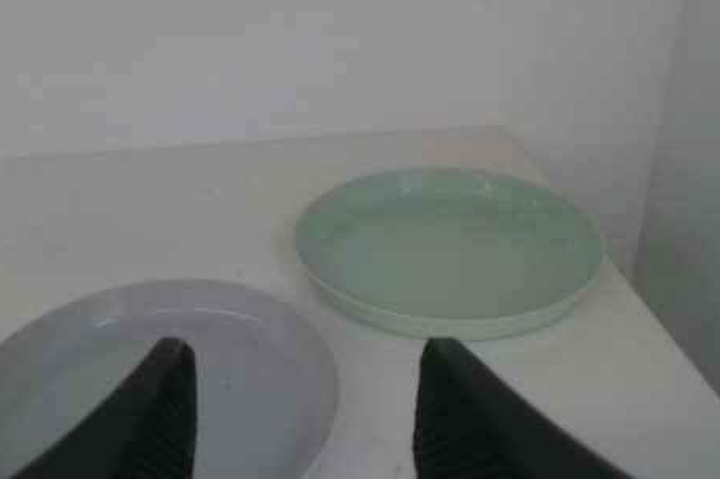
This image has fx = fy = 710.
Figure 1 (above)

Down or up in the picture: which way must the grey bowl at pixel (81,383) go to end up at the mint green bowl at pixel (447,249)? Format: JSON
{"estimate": "up"}
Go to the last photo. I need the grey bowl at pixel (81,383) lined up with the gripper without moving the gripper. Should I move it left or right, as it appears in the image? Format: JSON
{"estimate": "right"}
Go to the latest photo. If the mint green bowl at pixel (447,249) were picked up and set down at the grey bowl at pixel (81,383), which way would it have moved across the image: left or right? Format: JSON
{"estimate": "left"}
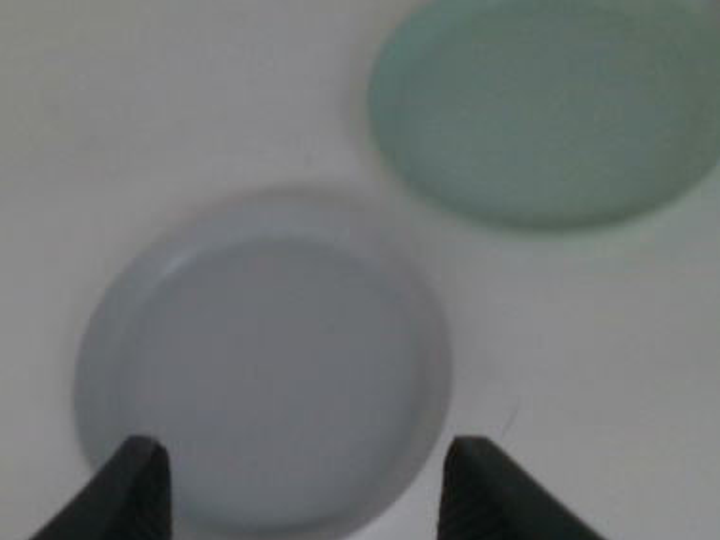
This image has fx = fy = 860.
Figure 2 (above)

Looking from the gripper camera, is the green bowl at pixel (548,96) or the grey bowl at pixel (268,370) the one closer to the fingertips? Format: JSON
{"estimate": "grey bowl"}
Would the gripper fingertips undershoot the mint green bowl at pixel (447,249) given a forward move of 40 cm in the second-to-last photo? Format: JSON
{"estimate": false}
